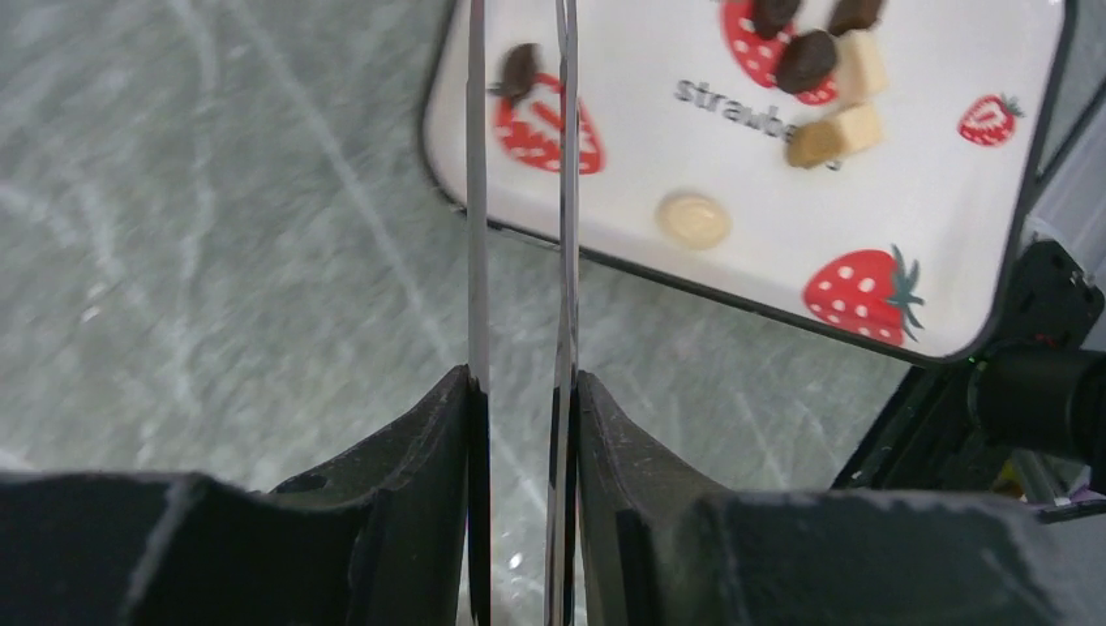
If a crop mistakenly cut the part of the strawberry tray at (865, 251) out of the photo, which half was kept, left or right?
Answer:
left
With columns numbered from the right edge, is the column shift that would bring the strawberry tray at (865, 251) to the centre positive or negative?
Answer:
positive
